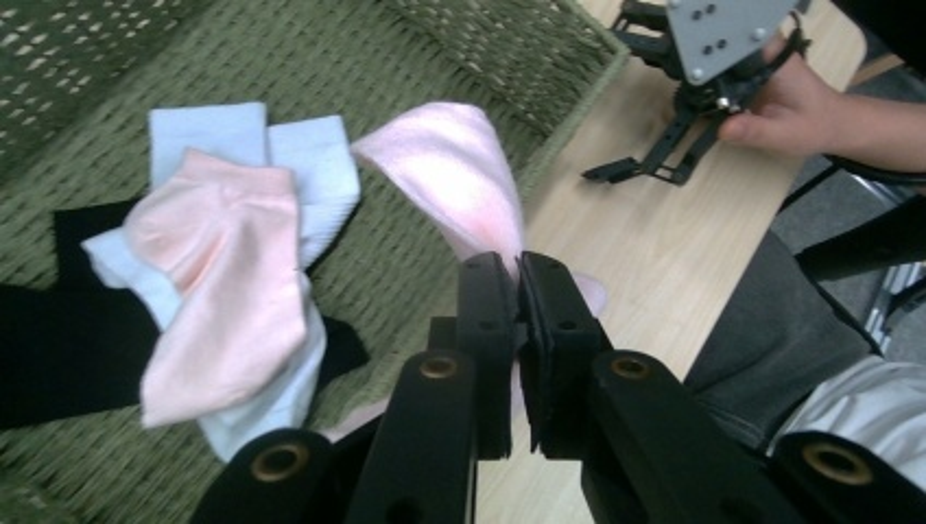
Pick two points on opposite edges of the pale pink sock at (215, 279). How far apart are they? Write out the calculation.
Real size ~ 14.3 cm
Endpoints: (205, 156), (227, 404)
Size in the image = sqrt((227 - 205)**2 + (404 - 156)**2) = 249 px
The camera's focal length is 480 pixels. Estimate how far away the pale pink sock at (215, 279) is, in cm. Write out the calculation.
Depth = focal length * real size / size in the image = 480 * 14.3 / 249 = 27.6 cm
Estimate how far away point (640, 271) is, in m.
0.368
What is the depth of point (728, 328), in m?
0.455
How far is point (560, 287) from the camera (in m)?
0.096
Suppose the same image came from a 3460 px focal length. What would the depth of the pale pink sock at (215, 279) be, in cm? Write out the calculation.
Depth = focal length * real size / size in the image = 3460 * 14.3 / 249 = 198.7 cm
